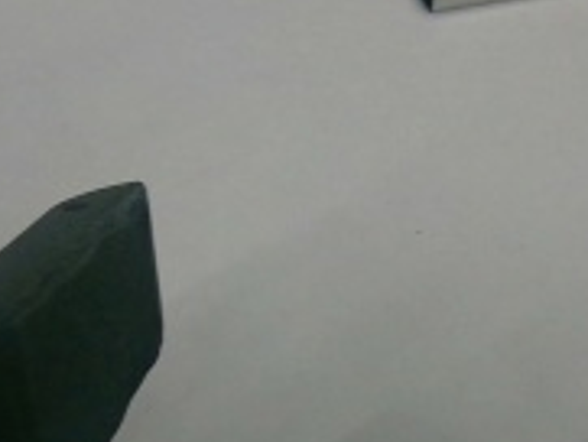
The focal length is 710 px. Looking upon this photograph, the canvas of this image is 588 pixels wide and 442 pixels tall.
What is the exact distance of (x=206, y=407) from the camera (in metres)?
0.137

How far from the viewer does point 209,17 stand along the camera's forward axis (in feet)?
0.719

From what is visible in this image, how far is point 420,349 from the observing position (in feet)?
0.463

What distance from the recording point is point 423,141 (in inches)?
7.05

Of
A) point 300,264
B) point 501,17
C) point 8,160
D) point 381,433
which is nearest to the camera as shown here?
point 381,433

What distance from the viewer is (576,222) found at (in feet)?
0.521

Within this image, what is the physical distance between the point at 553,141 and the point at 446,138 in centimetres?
2.8

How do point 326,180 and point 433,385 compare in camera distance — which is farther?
point 326,180

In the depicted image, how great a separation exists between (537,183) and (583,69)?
0.156 feet

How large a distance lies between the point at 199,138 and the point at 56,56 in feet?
0.181

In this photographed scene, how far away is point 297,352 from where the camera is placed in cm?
14.3

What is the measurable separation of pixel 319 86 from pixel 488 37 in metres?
0.054

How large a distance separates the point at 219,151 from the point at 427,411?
8.5 centimetres

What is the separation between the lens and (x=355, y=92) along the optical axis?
7.59 inches

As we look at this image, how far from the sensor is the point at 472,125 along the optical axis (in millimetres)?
182

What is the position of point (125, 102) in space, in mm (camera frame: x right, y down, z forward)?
(-44, -31, 196)

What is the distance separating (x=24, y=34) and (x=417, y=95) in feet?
0.382

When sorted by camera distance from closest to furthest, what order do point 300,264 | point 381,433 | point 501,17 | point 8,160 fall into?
point 381,433 → point 300,264 → point 8,160 → point 501,17

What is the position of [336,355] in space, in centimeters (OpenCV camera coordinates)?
(0.9, 2.7, 14.2)

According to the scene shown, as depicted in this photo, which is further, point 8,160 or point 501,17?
point 501,17

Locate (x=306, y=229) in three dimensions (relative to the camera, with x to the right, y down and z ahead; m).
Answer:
(0.004, 0.002, 0.163)

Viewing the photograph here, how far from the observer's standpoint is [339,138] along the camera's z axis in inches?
7.17
